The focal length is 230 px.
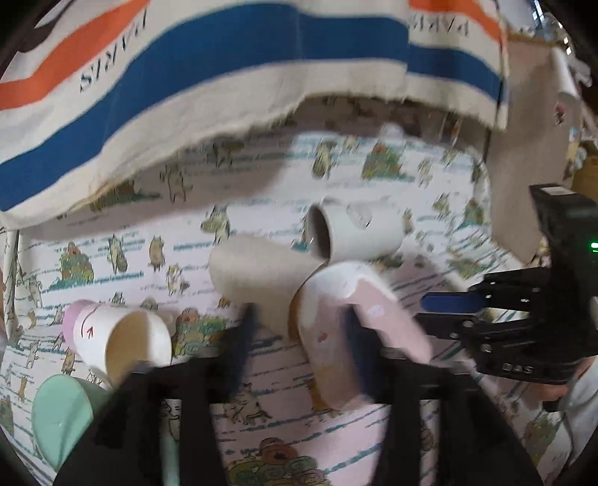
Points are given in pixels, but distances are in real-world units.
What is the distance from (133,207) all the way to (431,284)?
1.323ft

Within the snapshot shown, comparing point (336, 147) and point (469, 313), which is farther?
point (336, 147)

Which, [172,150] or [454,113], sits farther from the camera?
[454,113]

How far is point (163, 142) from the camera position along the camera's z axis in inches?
5.68

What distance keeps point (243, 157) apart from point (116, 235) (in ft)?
0.661

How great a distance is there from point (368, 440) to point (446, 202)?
0.415 m

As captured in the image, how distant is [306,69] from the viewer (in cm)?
18.8

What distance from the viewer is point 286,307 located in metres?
0.173

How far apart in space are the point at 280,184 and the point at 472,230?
440 mm

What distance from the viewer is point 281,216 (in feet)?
1.021

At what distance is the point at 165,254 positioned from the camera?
268 mm

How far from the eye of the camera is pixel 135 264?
0.834ft

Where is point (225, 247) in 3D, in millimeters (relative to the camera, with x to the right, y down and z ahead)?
(-70, -2, 216)

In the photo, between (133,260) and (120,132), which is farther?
(133,260)

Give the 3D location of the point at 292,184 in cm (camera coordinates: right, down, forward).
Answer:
(-0.8, -8.7, 29.8)

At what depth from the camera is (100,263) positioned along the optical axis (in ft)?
0.772

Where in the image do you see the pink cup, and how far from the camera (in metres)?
(328, 349), 0.117 metres

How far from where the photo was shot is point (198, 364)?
71 mm
